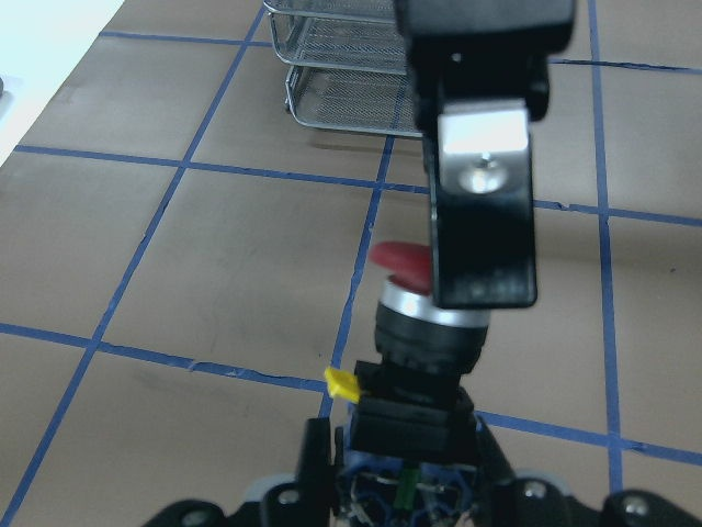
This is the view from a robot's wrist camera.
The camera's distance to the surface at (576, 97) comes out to 0.625m.
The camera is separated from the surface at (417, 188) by 0.569m.
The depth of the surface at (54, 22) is 0.799m.
